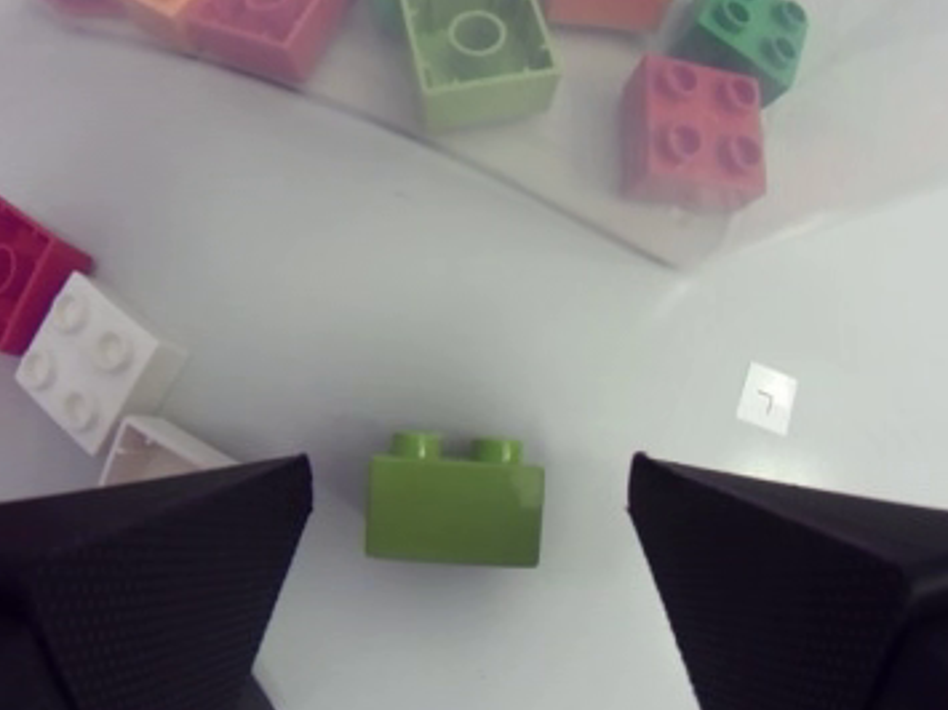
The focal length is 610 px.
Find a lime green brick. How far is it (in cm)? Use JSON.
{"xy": [452, 505], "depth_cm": 10.4}
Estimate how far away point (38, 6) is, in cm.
15.6
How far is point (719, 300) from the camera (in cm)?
14.7
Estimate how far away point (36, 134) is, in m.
0.146
